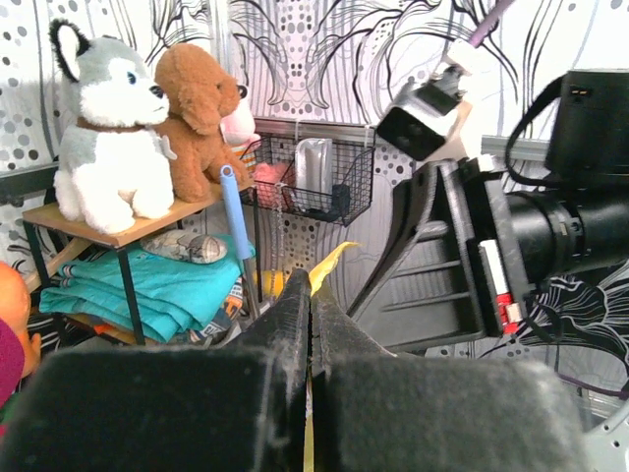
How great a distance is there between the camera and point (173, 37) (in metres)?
0.735

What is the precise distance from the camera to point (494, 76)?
61.4cm

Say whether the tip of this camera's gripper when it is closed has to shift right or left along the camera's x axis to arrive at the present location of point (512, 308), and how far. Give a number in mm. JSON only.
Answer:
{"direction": "right", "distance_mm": 92}

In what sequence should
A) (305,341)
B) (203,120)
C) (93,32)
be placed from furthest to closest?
1. (93,32)
2. (203,120)
3. (305,341)

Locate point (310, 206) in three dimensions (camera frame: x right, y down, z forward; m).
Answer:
(-0.008, -0.065, 0.711)

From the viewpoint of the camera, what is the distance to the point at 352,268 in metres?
0.902

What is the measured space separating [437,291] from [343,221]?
511 mm

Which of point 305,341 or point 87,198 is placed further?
point 87,198

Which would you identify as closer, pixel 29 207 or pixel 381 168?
pixel 29 207

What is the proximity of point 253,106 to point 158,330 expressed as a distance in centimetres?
55.2

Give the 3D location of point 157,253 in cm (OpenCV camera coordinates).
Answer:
(-26.2, 1.9, 63.9)

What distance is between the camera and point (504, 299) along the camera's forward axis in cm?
17.4

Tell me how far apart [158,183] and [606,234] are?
49.5cm

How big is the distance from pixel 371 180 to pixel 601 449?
1.747ft

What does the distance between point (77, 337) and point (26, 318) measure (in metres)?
0.164

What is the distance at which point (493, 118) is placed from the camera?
63.8cm

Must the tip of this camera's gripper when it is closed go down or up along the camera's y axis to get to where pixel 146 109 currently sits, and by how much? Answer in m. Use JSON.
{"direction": "up", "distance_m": 0.178}

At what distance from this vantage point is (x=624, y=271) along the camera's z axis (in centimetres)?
62.9

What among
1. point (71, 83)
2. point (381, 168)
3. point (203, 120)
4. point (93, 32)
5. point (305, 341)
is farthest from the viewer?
point (381, 168)

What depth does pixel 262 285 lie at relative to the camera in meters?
0.853

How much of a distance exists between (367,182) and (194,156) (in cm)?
34.4

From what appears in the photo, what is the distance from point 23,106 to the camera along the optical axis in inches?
21.44

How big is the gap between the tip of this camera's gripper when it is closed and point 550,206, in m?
0.134

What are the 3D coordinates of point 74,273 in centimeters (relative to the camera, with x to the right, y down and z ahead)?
(-37.0, 4.9, 58.3)

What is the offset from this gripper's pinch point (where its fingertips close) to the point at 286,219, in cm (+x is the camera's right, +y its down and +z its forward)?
(-6.7, -7.0, 79.6)

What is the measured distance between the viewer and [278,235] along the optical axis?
97.5 cm

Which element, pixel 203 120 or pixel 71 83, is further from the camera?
pixel 203 120
